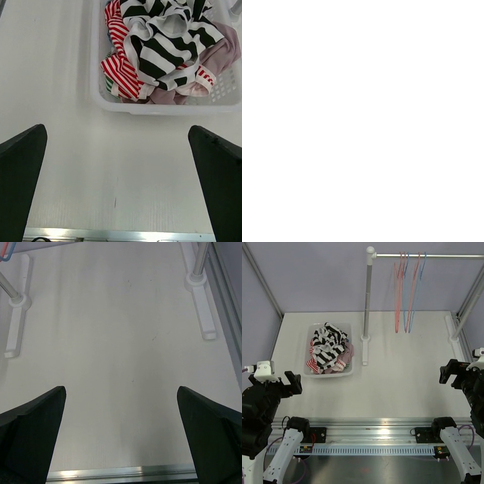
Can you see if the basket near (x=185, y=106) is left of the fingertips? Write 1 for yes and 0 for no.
0
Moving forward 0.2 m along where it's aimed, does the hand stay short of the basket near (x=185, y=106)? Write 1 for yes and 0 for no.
0
